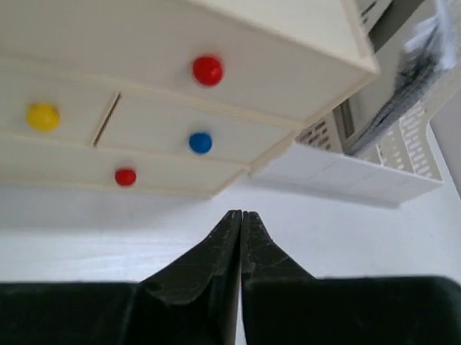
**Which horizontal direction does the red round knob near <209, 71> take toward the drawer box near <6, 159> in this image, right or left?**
Left.

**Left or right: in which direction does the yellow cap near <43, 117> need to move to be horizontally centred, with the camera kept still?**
Right.

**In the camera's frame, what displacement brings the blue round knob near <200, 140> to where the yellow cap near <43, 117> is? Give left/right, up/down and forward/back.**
Left by 90 millimeters; up by 8 millimeters; back by 62 millimeters.

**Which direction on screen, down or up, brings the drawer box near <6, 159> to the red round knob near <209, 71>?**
Up.

